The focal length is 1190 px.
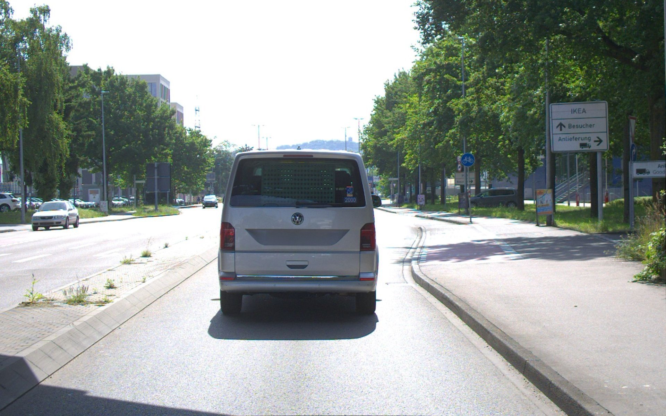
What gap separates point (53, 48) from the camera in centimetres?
7472

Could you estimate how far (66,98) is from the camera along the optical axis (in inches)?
2991

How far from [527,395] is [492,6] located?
25158mm

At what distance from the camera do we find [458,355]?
1096 cm

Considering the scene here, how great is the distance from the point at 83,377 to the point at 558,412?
12.6ft

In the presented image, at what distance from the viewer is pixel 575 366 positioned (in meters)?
9.49

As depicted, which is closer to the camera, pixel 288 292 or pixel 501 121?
pixel 288 292

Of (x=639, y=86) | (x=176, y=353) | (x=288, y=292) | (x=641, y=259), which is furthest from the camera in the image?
(x=639, y=86)

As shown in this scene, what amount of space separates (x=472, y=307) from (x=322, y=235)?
2.47 meters

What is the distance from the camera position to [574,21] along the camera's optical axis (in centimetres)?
3616

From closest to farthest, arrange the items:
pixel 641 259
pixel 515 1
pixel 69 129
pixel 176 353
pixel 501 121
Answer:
pixel 176 353 → pixel 641 259 → pixel 515 1 → pixel 501 121 → pixel 69 129

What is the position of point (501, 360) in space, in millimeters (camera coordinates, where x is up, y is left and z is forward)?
(-1401, -1532, 10668)

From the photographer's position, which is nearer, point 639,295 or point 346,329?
point 346,329

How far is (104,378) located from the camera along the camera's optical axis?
9624 millimetres

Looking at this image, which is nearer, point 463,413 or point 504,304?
point 463,413

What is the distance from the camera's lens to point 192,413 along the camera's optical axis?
26.6 ft

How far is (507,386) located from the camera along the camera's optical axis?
9.29 meters

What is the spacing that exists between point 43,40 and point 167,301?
59294mm

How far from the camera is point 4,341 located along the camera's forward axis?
1069cm

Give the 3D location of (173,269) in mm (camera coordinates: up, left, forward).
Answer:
(-1093, 2619, 19769)

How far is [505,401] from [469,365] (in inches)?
68.8

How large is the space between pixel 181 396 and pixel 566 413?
279 centimetres

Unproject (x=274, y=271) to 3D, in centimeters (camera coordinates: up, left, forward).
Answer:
(-73, 61, 1276)
